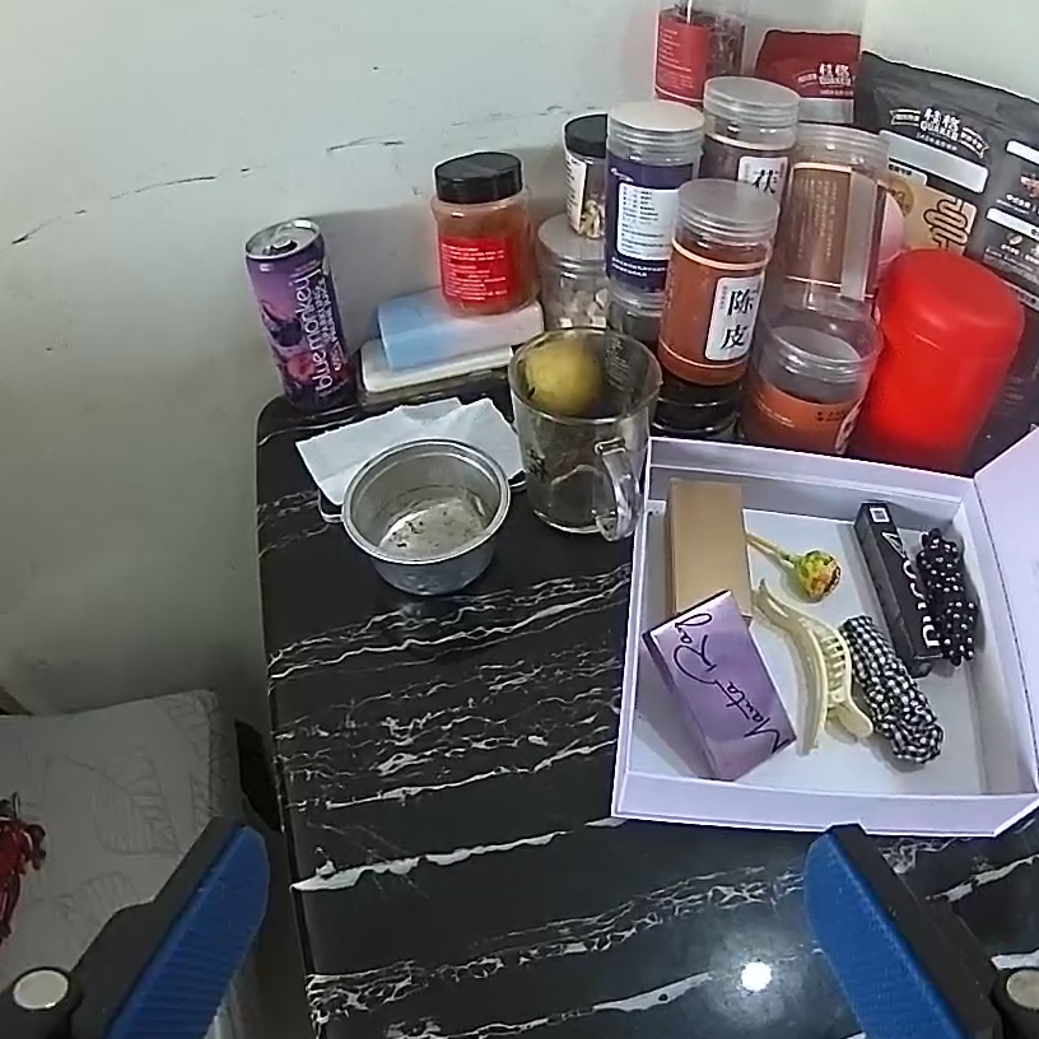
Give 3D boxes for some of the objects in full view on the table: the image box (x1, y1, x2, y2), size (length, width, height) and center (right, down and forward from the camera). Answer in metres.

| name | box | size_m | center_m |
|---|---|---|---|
| glass mug | [511, 327, 661, 541] | [0.172, 0.087, 0.108] | [0.042, -0.061, 0.495] |

